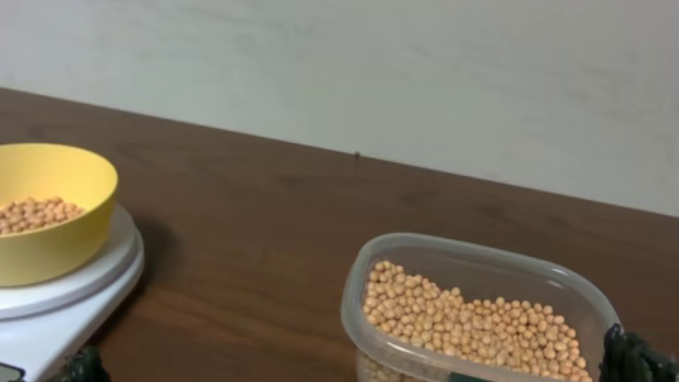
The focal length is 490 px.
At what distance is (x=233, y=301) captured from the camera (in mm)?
359

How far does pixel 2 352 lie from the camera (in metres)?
0.265

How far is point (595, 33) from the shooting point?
0.524 meters

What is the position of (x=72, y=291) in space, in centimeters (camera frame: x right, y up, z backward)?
(-16.4, -6.2, -29.8)

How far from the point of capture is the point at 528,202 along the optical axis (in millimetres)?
575

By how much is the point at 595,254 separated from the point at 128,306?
436mm

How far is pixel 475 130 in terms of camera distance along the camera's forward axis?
589 mm

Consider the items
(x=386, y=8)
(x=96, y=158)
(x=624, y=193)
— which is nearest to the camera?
(x=96, y=158)

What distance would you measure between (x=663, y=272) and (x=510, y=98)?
0.244 m

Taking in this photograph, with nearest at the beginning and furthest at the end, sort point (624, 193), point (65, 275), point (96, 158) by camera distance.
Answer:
point (65, 275) → point (96, 158) → point (624, 193)

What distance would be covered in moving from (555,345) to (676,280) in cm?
25.8

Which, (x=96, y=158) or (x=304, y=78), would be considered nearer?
(x=96, y=158)

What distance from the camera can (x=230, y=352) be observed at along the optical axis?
316 millimetres

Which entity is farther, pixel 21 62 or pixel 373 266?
pixel 21 62

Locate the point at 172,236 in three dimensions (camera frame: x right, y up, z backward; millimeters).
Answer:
(-145, -40, -422)

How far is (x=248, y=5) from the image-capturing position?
0.573 m

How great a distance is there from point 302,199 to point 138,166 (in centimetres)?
18.2

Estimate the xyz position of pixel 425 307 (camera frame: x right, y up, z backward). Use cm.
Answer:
(5.5, -7.3, -30.3)

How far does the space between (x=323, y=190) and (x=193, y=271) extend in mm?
193

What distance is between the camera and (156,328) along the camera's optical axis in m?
0.325

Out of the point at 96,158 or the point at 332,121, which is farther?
the point at 332,121

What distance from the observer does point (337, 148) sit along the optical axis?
628 millimetres

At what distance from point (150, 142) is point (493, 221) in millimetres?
405
